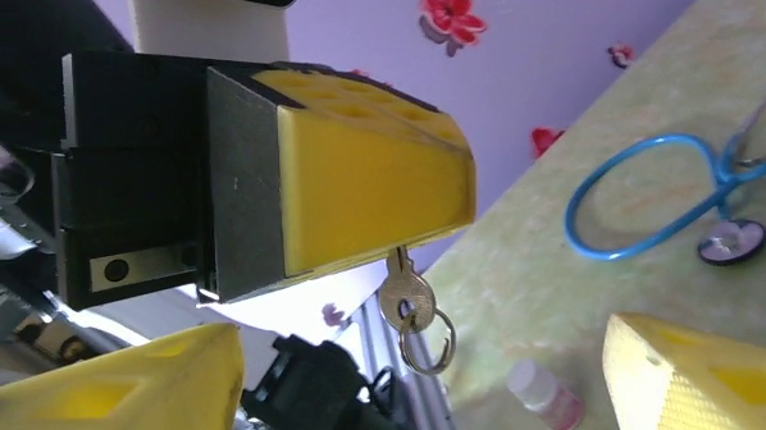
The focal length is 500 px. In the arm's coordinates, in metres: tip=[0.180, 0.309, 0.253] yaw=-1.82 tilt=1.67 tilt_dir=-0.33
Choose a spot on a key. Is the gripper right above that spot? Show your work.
Key: pixel (410, 297)
Spot straight below the gripper: below the picture
Gap right in the picture ≈ -0.006 m
Gap up in the picture ≈ 0.022 m
Picture right, in the arm's axes = (cos(yaw), sin(yaw)) = (cos(-1.82), sin(-1.82)) = (-0.247, -0.969)
Picture up, in the arm's axes = (-sin(yaw), cos(yaw)) = (0.969, -0.247)
Move = gap right * picture right + gap up * picture up = -0.006 * (-0.247, -0.969) + 0.022 * (0.969, -0.247) = (0.023, 0.000) m
Goal = tip + move = (0.180, 0.309) + (0.023, 0.000) = (0.203, 0.309) m
Length of the move = sqrt(0.023^2 + 0.000^2) = 0.023 m
Lined up (within 0.02 m)? 0.023 >= 0.02, so no
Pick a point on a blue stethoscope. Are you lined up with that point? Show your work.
Blue stethoscope: pixel (733, 242)
Spot straight below the gripper: below the picture
Gap right in the picture ≈ 0.093 m
Gap up in the picture ≈ 0.231 m
Picture right, in the arm's axes = (cos(yaw), sin(yaw)) = (cos(-1.82), sin(-1.82)) = (-0.247, -0.969)
Picture up, in the arm's axes = (-sin(yaw), cos(yaw)) = (0.969, -0.247)
Move = gap right * picture right + gap up * picture up = 0.093 * (-0.247, -0.969) + 0.231 * (0.969, -0.247) = (0.201, -0.147) m
Goal = tip + move = (0.180, 0.309) + (0.201, -0.147) = (0.381, 0.162) m
Length of the move = sqrt(0.201^2 + (-0.147)^2) = 0.249 m
Lined up (within 0.02 m)? 0.249 >= 0.02, so no
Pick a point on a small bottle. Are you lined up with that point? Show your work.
Small bottle: pixel (546, 396)
Spot straight below the gripper: below the picture
Gap right in the picture ≈ -0.068 m
Gap up in the picture ≈ 0.192 m
Picture right, in the arm's axes = (cos(yaw), sin(yaw)) = (cos(-1.82), sin(-1.82)) = (-0.247, -0.969)
Picture up, in the arm's axes = (-sin(yaw), cos(yaw)) = (0.969, -0.247)
Move = gap right * picture right + gap up * picture up = -0.068 * (-0.247, -0.969) + 0.192 * (0.969, -0.247) = (0.203, 0.018) m
Goal = tip + move = (0.180, 0.309) + (0.203, 0.018) = (0.383, 0.327) m
Length of the move = sqrt(0.203^2 + 0.018^2) = 0.204 m
Lined up (within 0.02 m)? 0.204 >= 0.02, so no
